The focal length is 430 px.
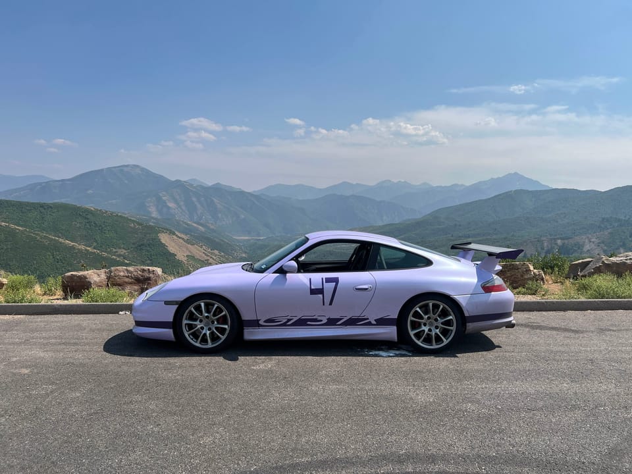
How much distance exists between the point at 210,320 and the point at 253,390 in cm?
130

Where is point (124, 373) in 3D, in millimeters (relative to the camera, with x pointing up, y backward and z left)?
(-1342, -4238, 1878)

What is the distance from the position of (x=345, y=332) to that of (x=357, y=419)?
163 centimetres

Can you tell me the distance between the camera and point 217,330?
4867 millimetres

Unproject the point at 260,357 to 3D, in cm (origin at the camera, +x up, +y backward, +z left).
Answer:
(-131, -471, 61)

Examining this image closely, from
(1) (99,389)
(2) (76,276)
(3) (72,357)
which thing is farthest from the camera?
(2) (76,276)

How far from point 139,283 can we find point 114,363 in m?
4.84

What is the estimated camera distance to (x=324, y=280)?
4.92 metres

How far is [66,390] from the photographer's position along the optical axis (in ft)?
12.5

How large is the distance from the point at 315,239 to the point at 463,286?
181 cm

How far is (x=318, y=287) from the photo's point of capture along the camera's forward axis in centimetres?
488

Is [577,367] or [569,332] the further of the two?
[569,332]

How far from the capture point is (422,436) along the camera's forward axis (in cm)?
302

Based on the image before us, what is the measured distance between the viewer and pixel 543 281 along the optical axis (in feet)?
29.5

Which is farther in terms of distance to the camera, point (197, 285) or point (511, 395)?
point (197, 285)

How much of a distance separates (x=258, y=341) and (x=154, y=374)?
52.4 inches

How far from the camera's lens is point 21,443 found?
2.94 meters

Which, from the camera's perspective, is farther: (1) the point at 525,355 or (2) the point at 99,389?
(1) the point at 525,355

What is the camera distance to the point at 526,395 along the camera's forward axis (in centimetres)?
372

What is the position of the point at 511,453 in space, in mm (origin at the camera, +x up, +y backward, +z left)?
(-1410, -2805, -1269)

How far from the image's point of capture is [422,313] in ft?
16.1

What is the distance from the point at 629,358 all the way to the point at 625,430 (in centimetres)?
196

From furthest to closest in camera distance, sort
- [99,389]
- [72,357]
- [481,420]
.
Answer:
[72,357], [99,389], [481,420]
